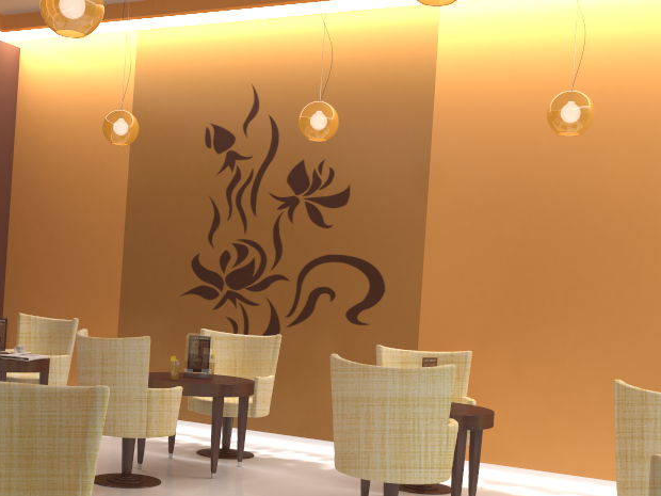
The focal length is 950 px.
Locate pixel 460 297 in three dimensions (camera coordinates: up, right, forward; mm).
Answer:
(-405, 1060, 7836)

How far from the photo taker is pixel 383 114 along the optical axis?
8.25 m

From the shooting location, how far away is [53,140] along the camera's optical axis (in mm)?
9719

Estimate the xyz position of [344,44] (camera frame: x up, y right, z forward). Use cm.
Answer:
(179, 12, 845)

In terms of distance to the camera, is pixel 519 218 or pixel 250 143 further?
pixel 250 143

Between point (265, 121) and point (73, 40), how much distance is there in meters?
2.49

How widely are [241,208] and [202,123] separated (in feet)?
3.09

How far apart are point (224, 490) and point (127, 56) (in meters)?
4.91

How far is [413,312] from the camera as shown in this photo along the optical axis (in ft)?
26.2

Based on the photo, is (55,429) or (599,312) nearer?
(55,429)

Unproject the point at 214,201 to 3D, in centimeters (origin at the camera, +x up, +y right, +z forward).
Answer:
(44, -109, 887)

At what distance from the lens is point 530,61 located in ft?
25.5

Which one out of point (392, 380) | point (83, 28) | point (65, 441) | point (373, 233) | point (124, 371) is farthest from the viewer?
point (373, 233)

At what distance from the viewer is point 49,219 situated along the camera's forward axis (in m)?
9.67

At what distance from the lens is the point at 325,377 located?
8.27 meters

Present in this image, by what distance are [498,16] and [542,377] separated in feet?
9.62

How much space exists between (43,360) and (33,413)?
4.96 m

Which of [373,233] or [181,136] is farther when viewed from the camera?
[181,136]

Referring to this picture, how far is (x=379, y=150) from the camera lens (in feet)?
27.0

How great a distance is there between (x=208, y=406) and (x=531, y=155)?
10.7 ft

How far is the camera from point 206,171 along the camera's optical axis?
8.93 meters

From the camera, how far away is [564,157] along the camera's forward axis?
759 centimetres

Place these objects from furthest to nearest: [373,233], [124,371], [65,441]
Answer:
[373,233] > [124,371] > [65,441]
